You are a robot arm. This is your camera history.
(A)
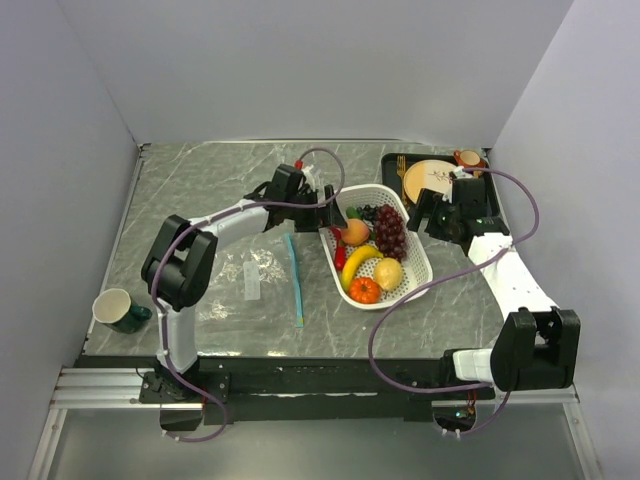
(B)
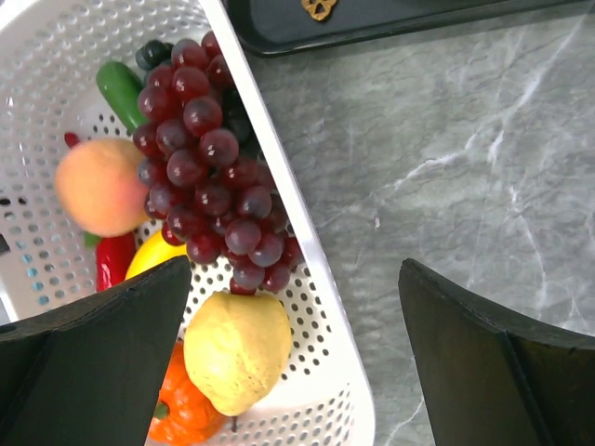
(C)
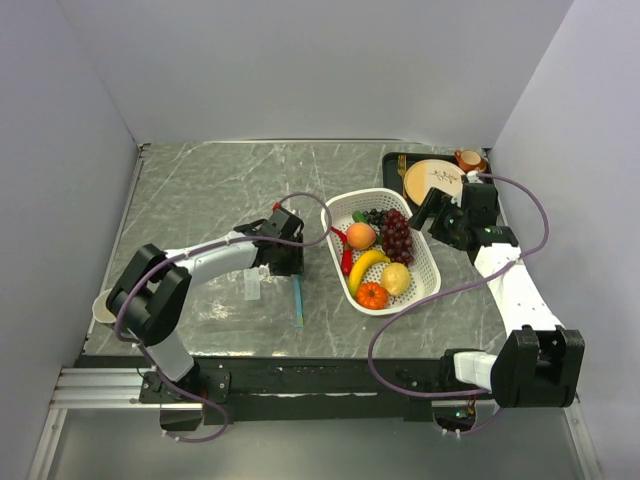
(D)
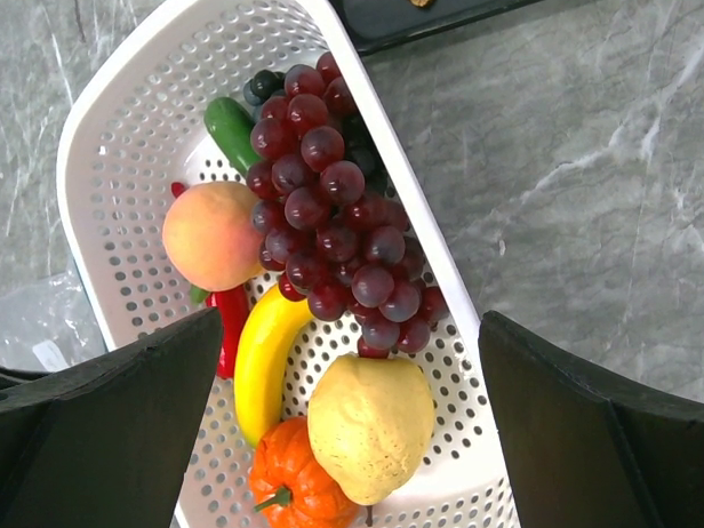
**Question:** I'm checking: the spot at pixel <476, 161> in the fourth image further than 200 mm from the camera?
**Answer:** yes

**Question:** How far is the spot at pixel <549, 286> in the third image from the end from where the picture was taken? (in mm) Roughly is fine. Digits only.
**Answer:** 241

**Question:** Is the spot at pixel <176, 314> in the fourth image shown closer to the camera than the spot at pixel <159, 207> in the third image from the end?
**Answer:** no

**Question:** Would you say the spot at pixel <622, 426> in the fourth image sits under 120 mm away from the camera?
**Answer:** yes

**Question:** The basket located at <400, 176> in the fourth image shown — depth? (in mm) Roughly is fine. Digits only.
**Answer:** 197

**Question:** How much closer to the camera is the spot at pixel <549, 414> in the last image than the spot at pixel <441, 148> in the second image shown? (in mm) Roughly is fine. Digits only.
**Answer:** 158

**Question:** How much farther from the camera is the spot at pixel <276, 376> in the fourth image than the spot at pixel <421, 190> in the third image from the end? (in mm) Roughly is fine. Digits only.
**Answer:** 66

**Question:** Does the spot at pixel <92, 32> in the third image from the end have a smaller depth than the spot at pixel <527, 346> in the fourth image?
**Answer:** no

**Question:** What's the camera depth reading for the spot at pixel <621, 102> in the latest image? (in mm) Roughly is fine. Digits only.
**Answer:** 229

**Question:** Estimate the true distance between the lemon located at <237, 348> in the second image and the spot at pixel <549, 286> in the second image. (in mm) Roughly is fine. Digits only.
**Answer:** 209

